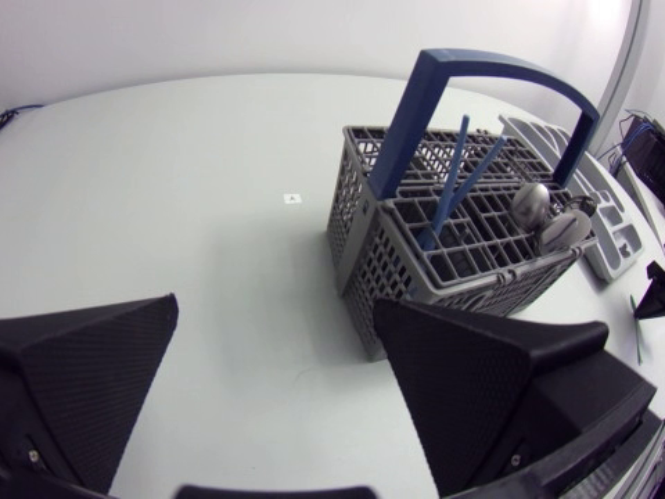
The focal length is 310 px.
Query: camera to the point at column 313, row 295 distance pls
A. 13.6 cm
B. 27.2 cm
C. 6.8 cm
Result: B
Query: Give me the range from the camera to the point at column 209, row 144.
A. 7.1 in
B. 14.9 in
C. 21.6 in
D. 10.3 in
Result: B
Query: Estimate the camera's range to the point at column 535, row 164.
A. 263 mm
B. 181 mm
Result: A
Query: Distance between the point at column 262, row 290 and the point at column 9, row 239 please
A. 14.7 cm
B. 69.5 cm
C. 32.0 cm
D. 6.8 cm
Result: C
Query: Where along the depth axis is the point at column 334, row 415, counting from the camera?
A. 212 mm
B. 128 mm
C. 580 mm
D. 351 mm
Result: A
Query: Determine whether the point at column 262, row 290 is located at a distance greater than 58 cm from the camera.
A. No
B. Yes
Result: A
